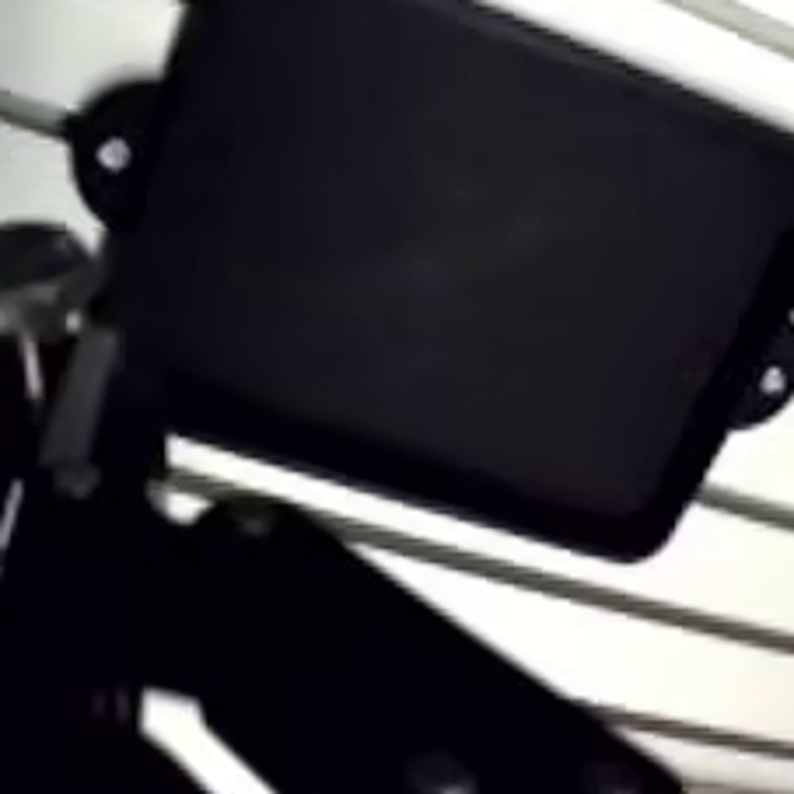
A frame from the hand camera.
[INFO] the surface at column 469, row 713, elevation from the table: 29.2 centimeters
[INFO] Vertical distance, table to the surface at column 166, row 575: 26.4 centimeters
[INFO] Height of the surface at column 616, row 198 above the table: 0.0 centimeters
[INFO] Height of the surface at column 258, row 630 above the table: 27.4 centimeters
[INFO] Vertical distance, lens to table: 37.2 centimeters
